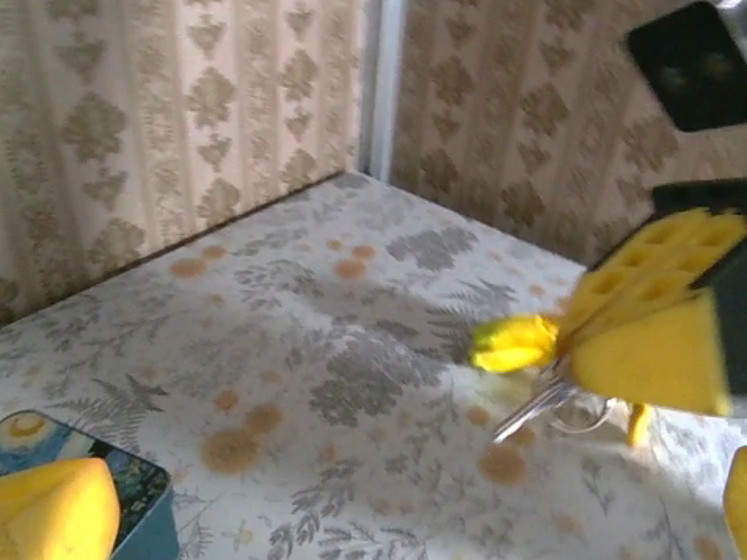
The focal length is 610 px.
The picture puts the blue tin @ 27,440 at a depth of 0.39m.
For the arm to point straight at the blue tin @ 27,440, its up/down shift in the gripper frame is 0.20m down.
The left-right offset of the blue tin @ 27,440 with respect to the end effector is 0.24m to the left.
